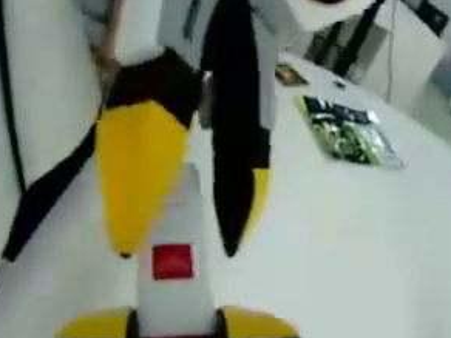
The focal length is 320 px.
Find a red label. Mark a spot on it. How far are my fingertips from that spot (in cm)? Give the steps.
Where the fingertips would meet: at (205, 297), depth ≈ 12.8 cm
Red label: at (170, 258), depth ≈ 11.8 cm
Ahead = object depth − fingertip depth = 11.8 − 12.8 = -1.0 cm
Right of the fingertips ≈ -1.4 cm
Down from the fingertips ≈ -2.1 cm
Straight-line distance = √(ahead² + right² + down²) = √((-1.0)² + (-1.4)² + (-2.1)²) = 2.7 cm
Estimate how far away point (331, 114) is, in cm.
40.1
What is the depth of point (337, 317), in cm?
21.8
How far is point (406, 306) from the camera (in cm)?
23.2
